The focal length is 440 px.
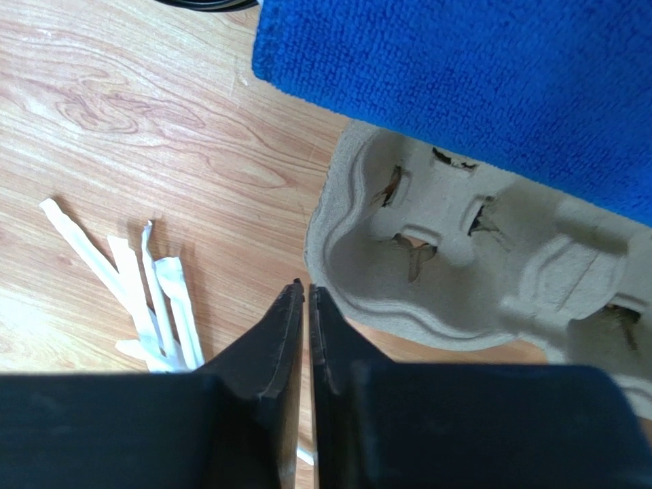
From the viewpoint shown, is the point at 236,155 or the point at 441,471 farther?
the point at 236,155

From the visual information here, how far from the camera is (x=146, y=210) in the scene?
0.251 m

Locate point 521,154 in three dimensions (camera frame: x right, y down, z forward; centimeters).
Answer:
(4.3, -2.0, 9.8)

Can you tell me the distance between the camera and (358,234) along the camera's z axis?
20.2cm

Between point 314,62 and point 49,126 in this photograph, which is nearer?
point 314,62

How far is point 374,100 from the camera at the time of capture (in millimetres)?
92

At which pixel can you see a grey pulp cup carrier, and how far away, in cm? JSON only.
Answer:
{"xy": [488, 276], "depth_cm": 20.4}

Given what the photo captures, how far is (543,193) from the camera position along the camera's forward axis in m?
0.181

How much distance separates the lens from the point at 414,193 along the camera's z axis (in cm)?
21.1

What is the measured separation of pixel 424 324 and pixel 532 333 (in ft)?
0.151

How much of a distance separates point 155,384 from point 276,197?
21.1 centimetres

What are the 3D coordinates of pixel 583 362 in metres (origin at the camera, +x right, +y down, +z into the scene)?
(0.113, 0.052, 0.197)

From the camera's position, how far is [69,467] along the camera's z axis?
2.9cm

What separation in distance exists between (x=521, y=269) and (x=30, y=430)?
184 mm

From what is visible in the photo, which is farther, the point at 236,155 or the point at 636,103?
the point at 236,155

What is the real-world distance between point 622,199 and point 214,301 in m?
0.226

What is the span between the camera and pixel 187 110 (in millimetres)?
224

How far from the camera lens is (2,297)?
0.950ft
